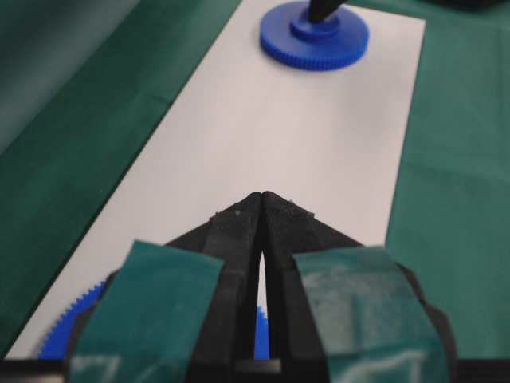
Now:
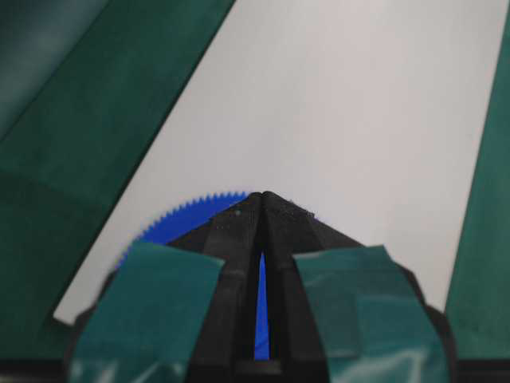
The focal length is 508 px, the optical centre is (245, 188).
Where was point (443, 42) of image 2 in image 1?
[348, 166]
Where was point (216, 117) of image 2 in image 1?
[137, 230]
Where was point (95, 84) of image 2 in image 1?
[18, 194]
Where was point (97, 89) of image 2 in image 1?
[19, 199]
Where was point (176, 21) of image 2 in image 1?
[104, 136]
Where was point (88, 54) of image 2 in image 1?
[14, 164]
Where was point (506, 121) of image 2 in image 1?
[404, 239]
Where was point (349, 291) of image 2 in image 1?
on the gripper
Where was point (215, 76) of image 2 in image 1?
[139, 190]
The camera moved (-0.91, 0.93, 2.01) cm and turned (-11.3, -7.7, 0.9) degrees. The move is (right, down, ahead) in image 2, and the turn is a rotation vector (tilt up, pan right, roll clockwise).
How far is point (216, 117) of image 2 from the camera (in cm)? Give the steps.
Match in image 1: (137, 230)
Lens distortion: small
With the camera's turn undone = (137, 230) rotated by (11.3, 7.7, -0.9) degrees = (207, 131)
Shift in y = 131 - 117 = 14 px
Pixels from centre = 131 - 188 = -57 px
Depth = (focal length * move down - pixels from centre * move ahead) / shift = (508 * 0.93 - (-57) * 2.01) / 14 = (472.44 - (-114.57)) / 14 = 587.01 / 14 = 41.9 cm
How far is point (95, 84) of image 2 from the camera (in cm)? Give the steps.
Match in image 1: (18, 194)
Lens distortion: small
With the camera's turn undone = (18, 194) rotated by (11.3, 7.7, -0.9) degrees = (92, 98)
Shift in y = 98 - 84 = 14 px
Pixels from centre = 98 - 188 = -90 px
Depth = (focal length * move down - pixels from centre * move ahead) / shift = (508 * 0.93 - (-90) * 2.01) / 14 = (472.44 - (-180.9)) / 14 = 653.34 / 14 = 46.7 cm
